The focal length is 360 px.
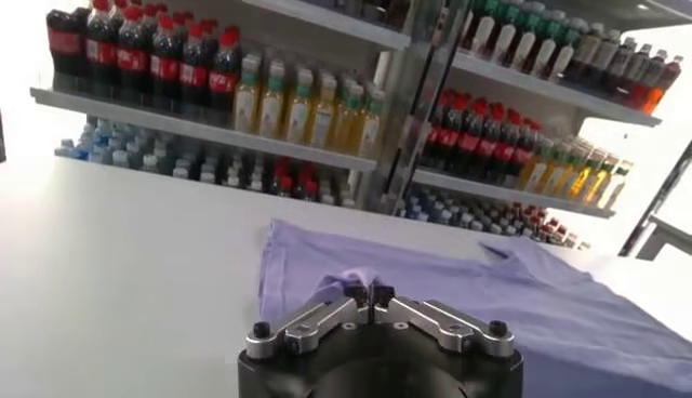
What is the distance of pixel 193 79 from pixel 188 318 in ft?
2.587

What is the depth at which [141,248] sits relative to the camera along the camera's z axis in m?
0.348

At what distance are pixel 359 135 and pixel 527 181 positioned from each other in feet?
2.057

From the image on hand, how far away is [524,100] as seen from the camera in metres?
1.469

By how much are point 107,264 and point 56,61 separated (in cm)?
82.2

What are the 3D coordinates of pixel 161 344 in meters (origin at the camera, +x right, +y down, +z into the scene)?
(-0.139, 0.105, 0.262)

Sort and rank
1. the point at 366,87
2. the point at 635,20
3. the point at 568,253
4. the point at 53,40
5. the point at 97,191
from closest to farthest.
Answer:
1. the point at 97,191
2. the point at 568,253
3. the point at 53,40
4. the point at 366,87
5. the point at 635,20

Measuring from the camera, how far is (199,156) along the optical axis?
1.139 meters

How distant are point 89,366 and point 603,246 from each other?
5.904 feet

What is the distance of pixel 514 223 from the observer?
1360 mm

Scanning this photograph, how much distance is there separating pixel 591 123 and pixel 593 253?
1.161 metres

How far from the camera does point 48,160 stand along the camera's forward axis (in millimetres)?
437

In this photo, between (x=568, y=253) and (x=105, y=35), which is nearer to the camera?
(x=568, y=253)

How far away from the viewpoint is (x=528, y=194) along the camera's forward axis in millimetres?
1228

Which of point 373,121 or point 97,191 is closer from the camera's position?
point 97,191

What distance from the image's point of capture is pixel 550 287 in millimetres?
500

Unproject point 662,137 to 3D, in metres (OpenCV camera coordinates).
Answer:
(1.266, -0.260, 1.422)

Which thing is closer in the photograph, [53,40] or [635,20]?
[53,40]

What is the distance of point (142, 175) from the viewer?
18.47 inches

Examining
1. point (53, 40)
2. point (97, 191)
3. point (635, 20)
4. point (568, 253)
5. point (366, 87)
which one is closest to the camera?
point (97, 191)

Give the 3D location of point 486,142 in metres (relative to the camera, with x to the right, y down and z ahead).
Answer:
(0.443, -0.194, 1.148)

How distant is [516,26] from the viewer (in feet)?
3.492

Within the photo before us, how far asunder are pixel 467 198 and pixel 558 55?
1.969ft
